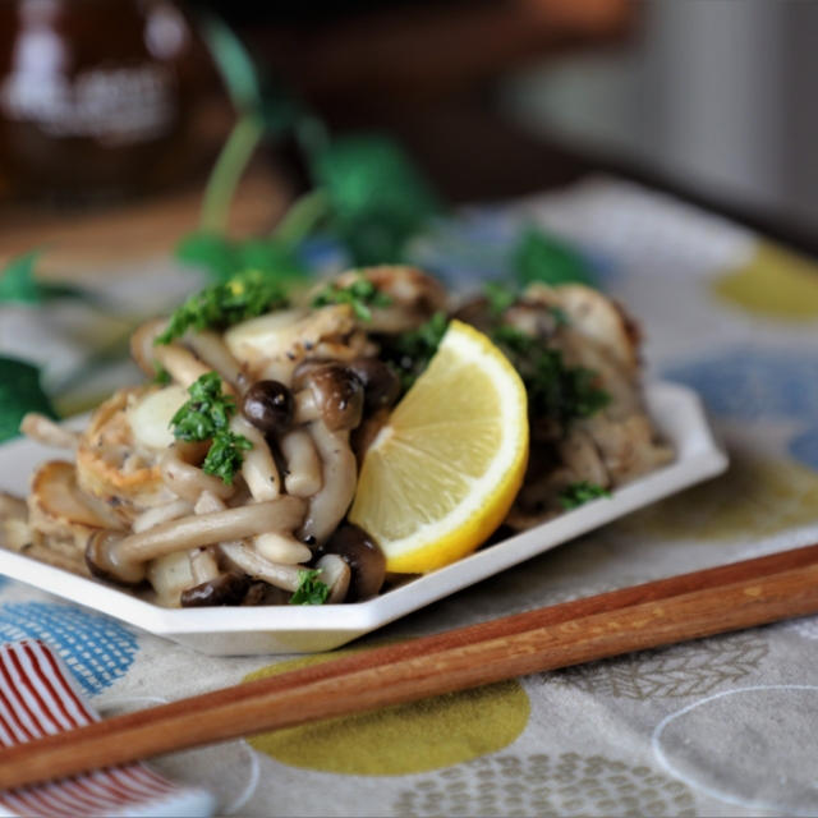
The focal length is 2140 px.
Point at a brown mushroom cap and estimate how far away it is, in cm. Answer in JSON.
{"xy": [358, 560], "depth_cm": 46.8}
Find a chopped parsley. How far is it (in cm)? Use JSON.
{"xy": [225, 304], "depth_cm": 51.8}
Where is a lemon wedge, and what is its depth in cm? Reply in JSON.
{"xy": [446, 456], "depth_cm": 48.9}
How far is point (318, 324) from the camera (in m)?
0.500
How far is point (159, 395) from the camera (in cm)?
49.1
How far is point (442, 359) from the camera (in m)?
0.507
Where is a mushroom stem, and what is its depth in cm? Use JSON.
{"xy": [189, 534], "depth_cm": 46.7}
